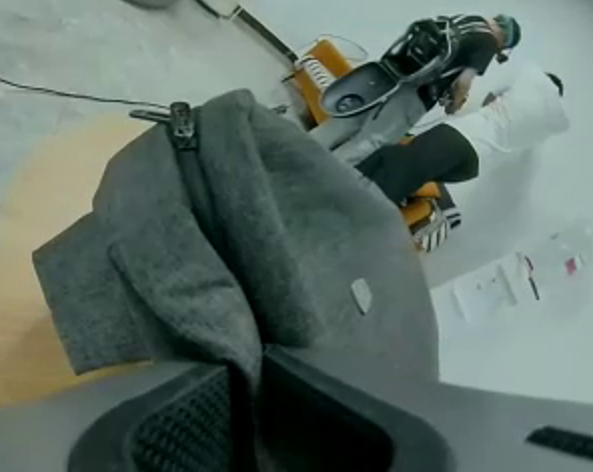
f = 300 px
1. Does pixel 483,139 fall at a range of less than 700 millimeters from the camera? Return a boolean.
False
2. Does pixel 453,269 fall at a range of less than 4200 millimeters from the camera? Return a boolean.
True
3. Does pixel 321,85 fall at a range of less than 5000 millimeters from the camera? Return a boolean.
True
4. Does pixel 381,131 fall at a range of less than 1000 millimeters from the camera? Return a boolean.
False
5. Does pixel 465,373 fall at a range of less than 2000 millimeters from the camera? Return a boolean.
True
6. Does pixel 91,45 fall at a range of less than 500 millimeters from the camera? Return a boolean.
False
